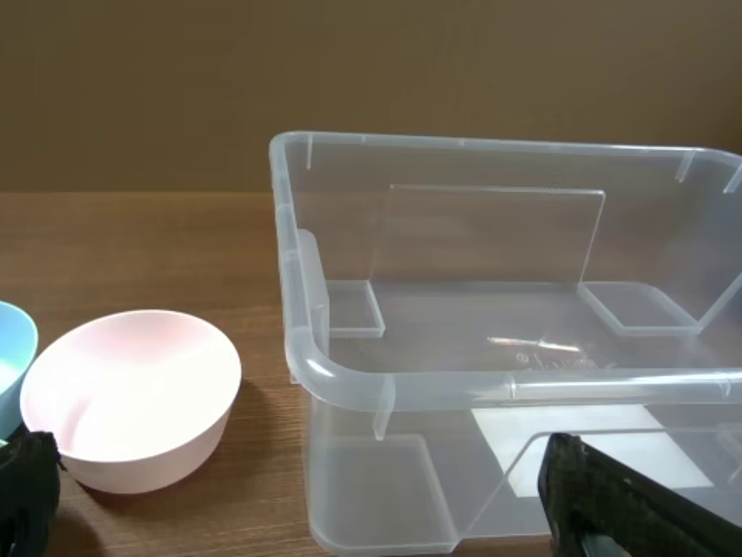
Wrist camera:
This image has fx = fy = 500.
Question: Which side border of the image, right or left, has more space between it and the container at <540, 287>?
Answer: left

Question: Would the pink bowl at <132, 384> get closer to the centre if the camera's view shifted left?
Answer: yes

